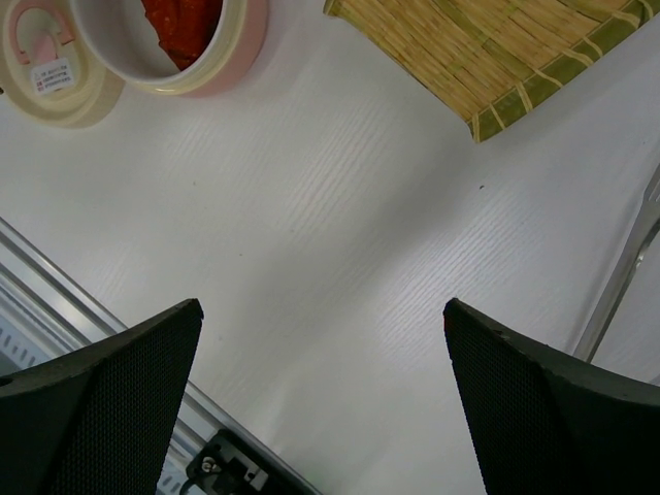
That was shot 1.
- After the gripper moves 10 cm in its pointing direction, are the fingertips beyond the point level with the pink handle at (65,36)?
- no
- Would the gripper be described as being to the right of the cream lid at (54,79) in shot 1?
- yes
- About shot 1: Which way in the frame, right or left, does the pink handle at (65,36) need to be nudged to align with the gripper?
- right
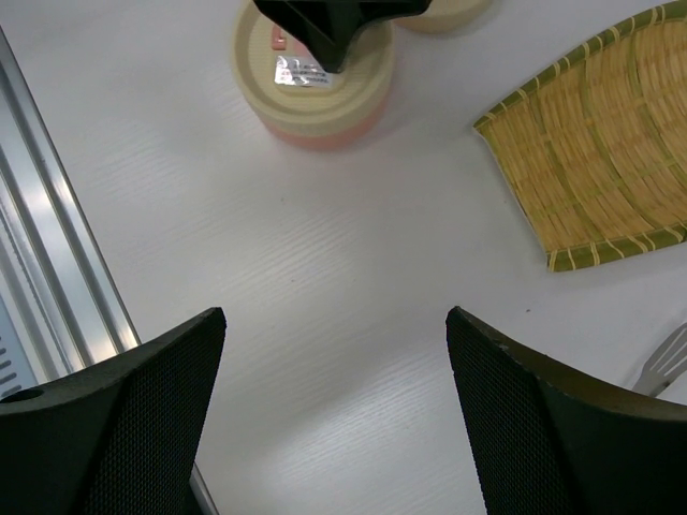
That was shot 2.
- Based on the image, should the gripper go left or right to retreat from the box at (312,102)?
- right
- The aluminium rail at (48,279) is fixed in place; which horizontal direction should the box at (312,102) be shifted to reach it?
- left
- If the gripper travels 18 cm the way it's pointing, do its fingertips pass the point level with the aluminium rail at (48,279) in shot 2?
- yes
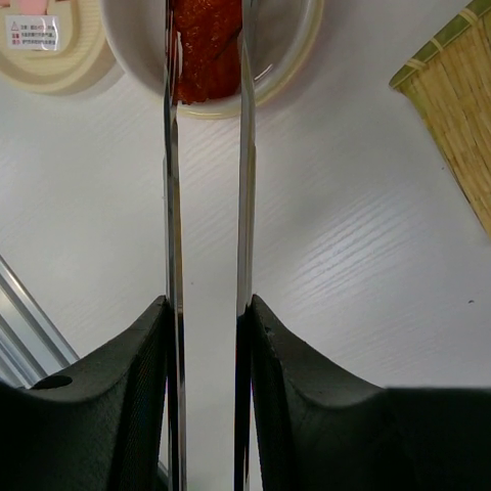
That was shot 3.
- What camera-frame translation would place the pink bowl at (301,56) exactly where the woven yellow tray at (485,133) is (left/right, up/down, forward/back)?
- right 9.8 cm / down 3.5 cm / forward 1.0 cm
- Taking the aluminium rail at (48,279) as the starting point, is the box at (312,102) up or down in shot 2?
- up
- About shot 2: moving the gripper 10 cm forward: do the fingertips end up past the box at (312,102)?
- no
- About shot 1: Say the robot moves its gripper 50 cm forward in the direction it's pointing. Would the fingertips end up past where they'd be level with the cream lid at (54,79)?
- yes
